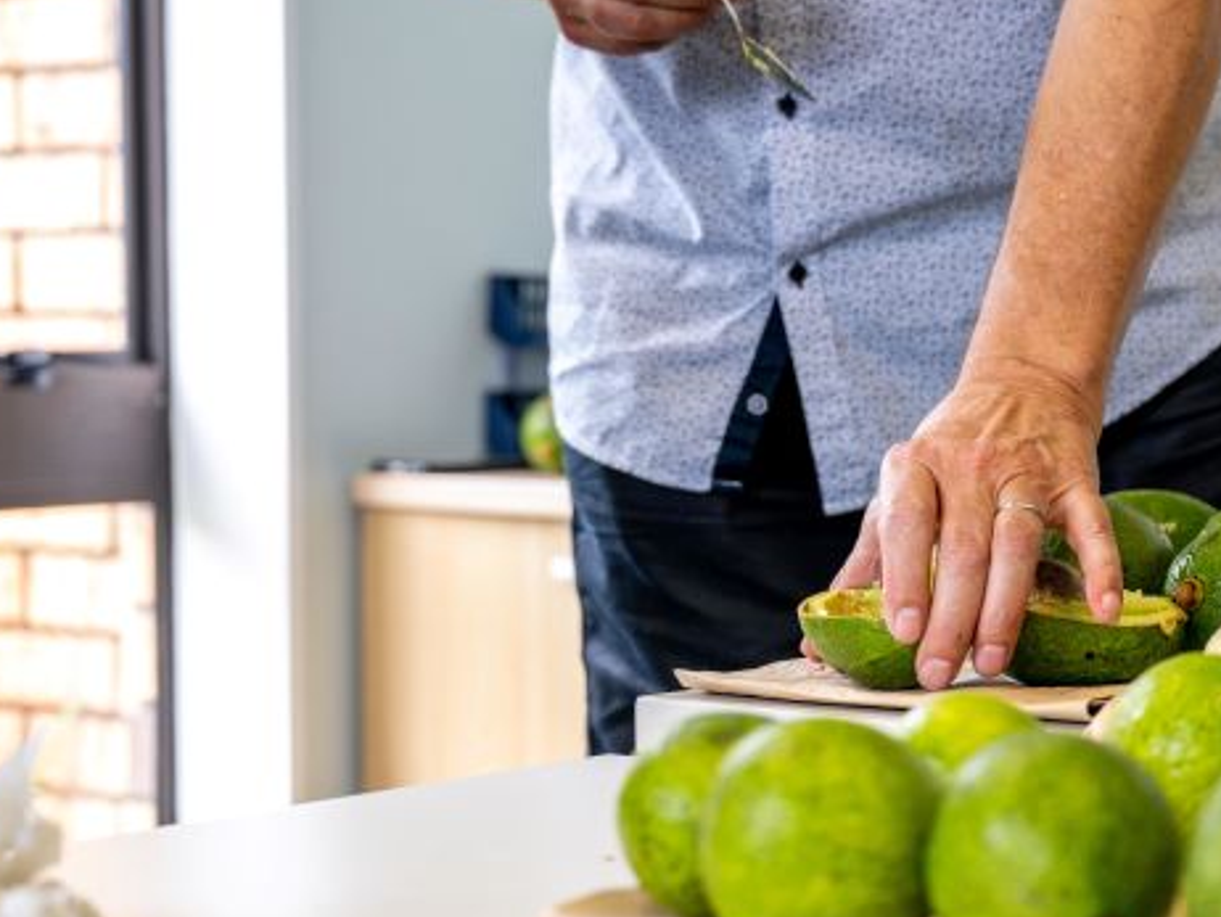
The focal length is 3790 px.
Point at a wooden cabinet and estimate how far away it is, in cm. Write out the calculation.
Location: (466, 624)
Edges: (463, 474), (469, 772)
Size in pixels = √((469 − 463)² + (772 − 474)²) = 298 px
Physical size ≈ 26.3 cm
Depth = focal length × physical size ÷ size in pixels = 3790 × 26.3 ÷ 298 = 334.5 cm
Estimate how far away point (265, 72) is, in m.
3.298
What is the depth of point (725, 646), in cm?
209.8
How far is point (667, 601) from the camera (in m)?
2.120
